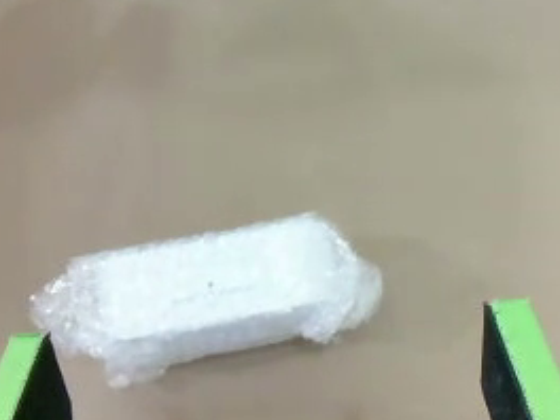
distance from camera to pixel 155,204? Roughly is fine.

It's about 51 cm away.

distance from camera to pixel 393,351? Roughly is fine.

It's about 47 cm away.

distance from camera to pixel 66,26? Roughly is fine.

It's about 56 cm away.

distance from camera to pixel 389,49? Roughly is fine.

It's about 53 cm away.

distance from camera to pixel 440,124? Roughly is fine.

It's about 51 cm away.

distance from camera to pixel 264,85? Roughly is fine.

It's about 53 cm away.

